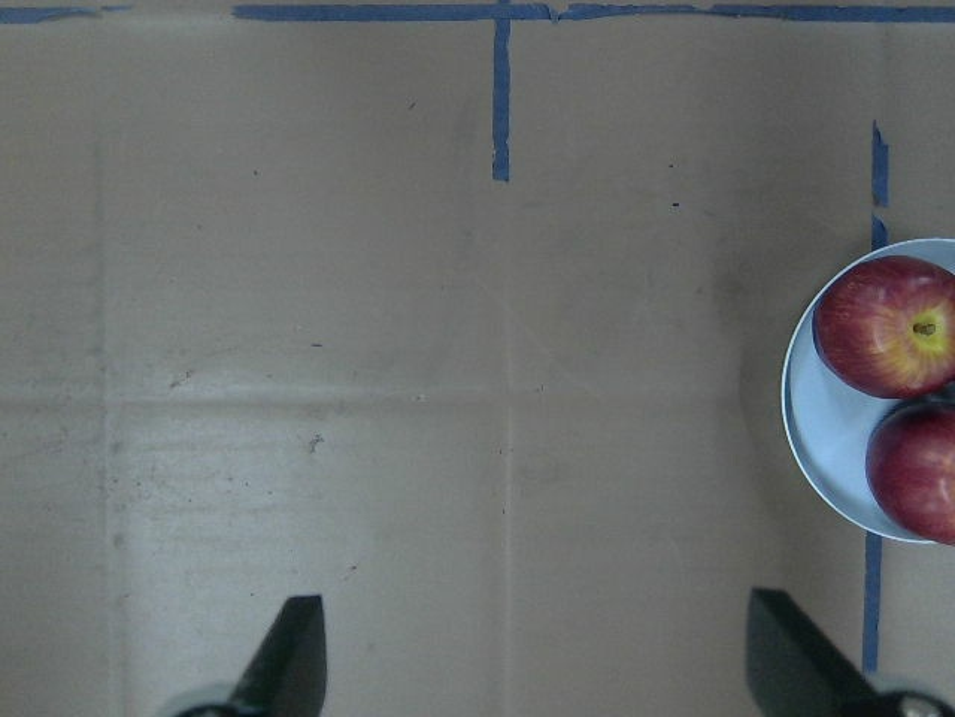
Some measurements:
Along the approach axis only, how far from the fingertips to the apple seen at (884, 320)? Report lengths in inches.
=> 8.0 in
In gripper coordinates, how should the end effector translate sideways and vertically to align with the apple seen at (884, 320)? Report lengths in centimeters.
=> 19.7 cm right; 6.0 cm up
